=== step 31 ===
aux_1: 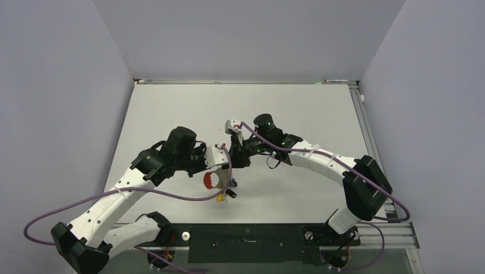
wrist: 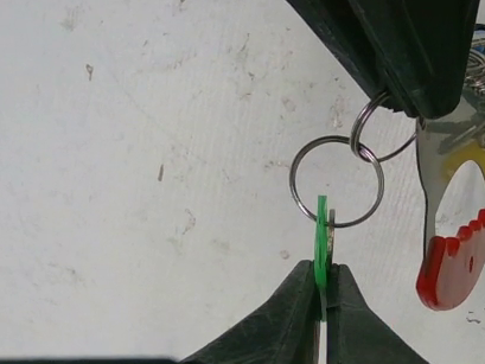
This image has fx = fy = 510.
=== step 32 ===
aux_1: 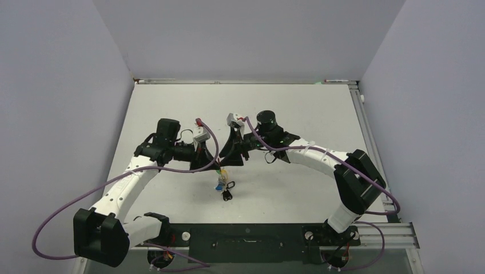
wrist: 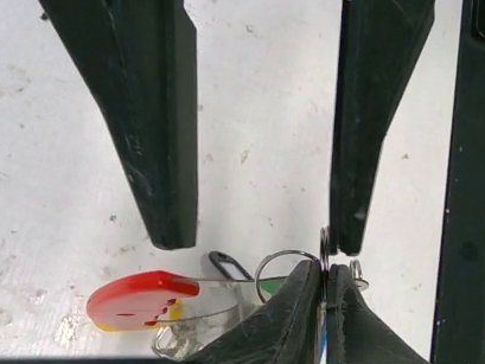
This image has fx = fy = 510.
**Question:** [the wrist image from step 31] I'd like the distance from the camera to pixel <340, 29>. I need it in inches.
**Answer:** 4.1 inches, roughly.

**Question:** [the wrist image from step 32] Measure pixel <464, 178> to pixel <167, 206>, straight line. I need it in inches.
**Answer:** Roughly 12.5 inches.

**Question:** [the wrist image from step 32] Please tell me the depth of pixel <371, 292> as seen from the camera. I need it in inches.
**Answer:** 13.4 inches or so.

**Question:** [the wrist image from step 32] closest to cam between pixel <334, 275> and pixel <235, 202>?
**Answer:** Pixel <334, 275> is in front.

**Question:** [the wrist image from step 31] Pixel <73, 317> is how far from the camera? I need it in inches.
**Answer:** Its depth is about 17.9 inches.

